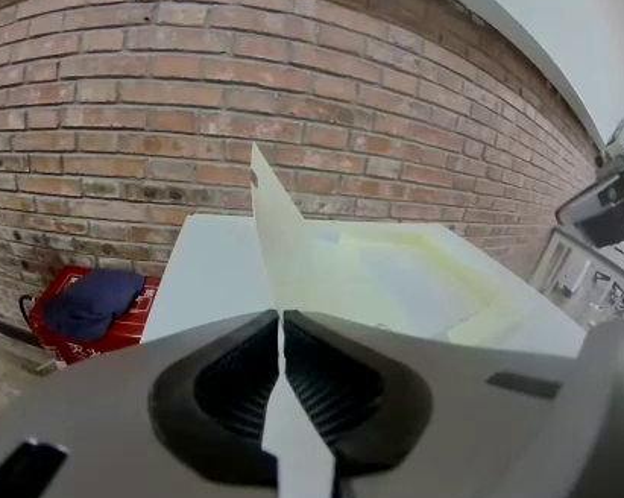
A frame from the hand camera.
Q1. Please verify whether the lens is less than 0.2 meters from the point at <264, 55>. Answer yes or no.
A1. no

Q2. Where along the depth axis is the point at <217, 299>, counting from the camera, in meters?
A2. approximately 0.314 meters

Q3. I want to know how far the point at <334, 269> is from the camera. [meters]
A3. approximately 0.442 meters

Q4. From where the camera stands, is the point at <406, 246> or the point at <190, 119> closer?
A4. the point at <190, 119>

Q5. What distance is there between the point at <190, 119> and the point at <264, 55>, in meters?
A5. approximately 0.220 meters

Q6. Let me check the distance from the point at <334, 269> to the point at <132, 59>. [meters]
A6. approximately 0.616 meters

